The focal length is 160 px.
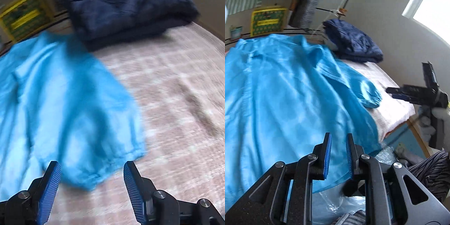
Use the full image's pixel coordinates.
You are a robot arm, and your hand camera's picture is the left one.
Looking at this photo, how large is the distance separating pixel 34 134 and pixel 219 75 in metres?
0.295

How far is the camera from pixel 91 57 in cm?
29.1

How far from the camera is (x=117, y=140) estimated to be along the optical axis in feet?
0.571

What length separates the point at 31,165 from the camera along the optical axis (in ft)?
0.588

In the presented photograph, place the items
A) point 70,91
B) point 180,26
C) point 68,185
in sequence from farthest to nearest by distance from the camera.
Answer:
point 180,26 → point 70,91 → point 68,185

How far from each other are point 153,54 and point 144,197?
244mm

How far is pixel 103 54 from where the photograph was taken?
29.3 centimetres

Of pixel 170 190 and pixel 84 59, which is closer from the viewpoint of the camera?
pixel 170 190

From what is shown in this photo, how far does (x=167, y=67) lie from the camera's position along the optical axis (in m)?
0.230

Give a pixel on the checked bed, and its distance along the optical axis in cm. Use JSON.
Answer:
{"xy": [209, 113], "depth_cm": 16.7}

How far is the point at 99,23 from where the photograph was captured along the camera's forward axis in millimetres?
258

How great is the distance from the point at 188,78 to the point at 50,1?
1084mm

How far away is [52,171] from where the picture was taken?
90 millimetres

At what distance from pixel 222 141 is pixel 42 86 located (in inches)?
11.17

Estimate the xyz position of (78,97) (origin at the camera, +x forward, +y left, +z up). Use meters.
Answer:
(0.237, 0.052, 0.024)

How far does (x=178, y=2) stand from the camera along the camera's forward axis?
0.247m

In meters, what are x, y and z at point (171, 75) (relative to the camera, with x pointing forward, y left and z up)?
(0.219, -0.088, 0.056)

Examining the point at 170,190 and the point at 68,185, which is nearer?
the point at 170,190
